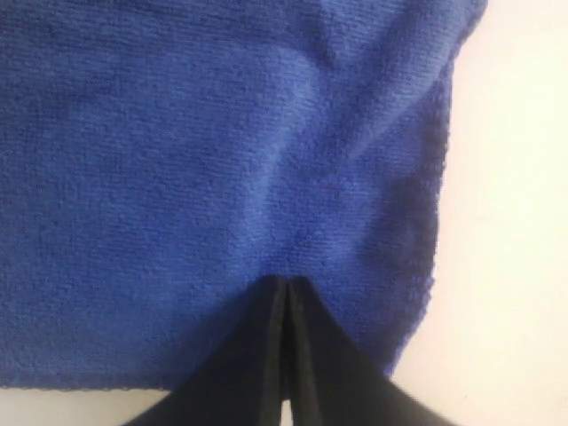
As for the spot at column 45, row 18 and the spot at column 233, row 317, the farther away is the spot at column 233, row 317.
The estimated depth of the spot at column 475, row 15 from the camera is 108 millimeters.
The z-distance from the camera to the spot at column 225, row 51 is 100 millimeters.
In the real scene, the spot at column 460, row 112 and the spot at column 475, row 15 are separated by 25 millimeters, point to point.
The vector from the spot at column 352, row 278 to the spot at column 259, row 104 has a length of 52 millimeters.
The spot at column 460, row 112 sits 120 millimeters from the camera.
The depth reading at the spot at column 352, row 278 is 118 millimeters.
